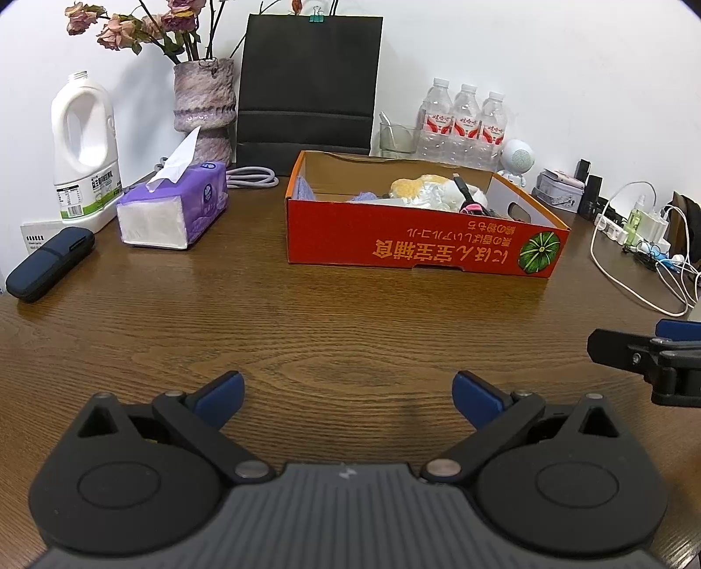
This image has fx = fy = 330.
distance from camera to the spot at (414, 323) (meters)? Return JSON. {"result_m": 0.277}
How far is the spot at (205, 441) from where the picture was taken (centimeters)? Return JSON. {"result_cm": 6.7}
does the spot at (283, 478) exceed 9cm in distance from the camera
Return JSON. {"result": false}
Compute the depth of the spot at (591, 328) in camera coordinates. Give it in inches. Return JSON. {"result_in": 11.4}
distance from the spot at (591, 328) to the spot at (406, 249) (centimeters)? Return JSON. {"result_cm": 23.1}
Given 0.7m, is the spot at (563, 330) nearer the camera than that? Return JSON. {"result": true}
